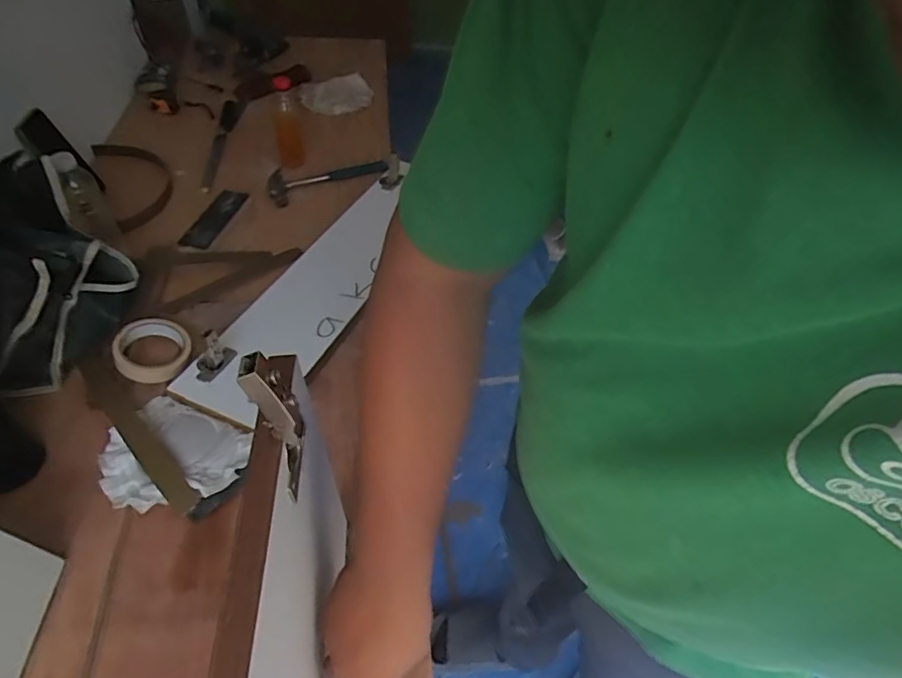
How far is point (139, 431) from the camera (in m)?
0.696
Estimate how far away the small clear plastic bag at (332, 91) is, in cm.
133.7
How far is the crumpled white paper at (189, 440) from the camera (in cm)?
67.6
